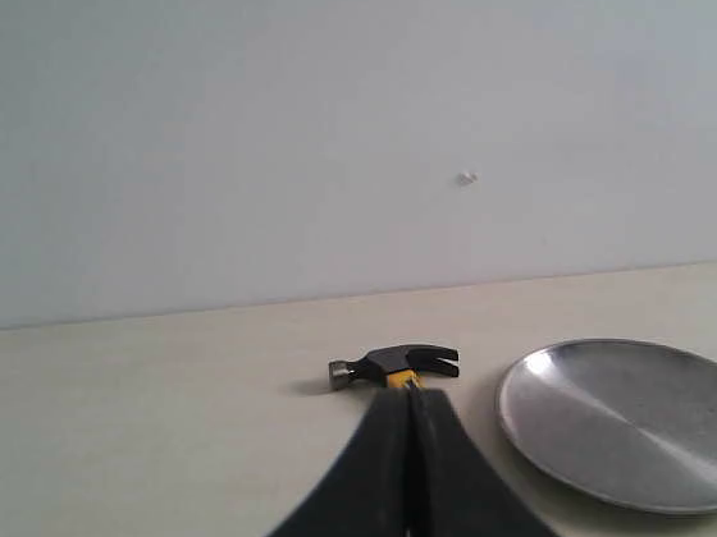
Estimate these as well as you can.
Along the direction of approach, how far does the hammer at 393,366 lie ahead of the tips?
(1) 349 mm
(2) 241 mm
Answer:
(1)
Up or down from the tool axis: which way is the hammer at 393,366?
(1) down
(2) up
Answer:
(1)
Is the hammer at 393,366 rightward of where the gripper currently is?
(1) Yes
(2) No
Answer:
(2)
